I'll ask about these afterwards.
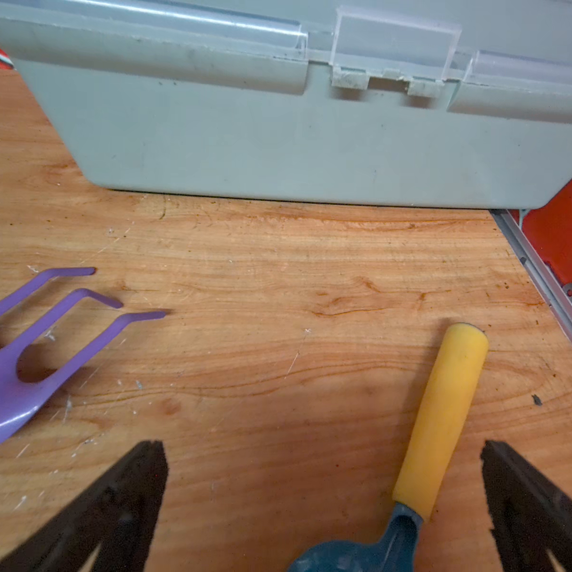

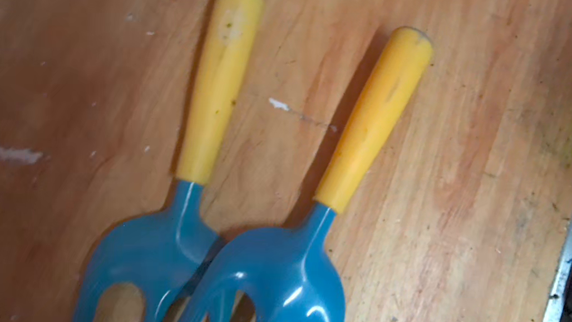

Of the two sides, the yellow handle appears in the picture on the right.
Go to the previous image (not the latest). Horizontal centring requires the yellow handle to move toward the left.
